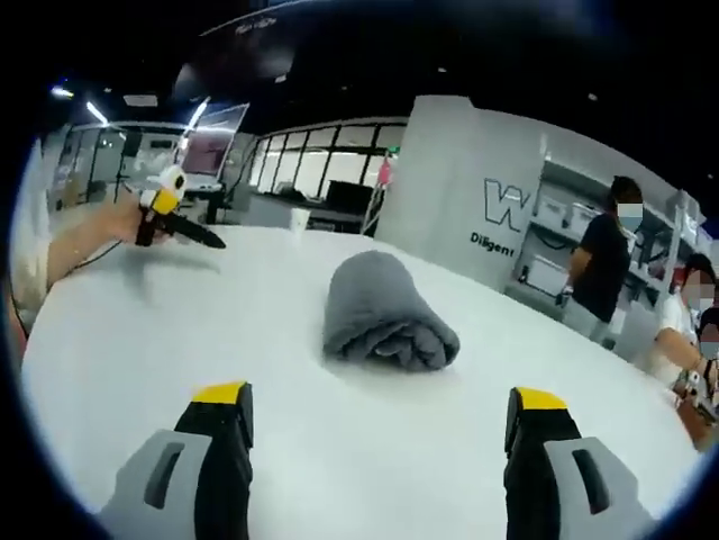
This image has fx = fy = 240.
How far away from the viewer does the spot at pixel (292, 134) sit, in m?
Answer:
4.89 m
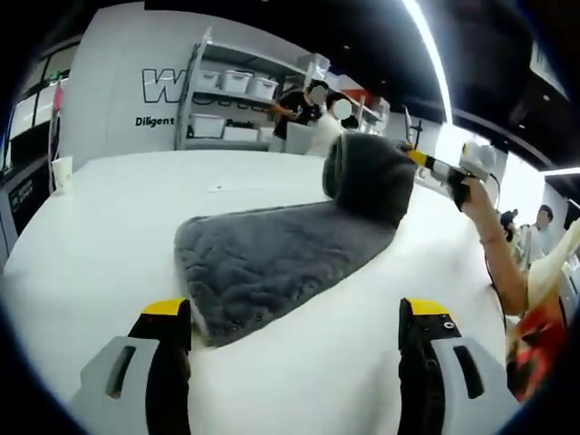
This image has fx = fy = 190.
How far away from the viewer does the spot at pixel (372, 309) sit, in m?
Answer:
0.17 m
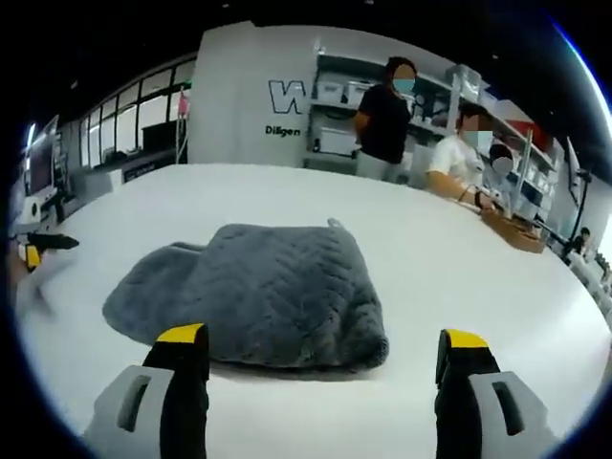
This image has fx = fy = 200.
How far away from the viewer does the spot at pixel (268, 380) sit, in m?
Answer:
0.14 m
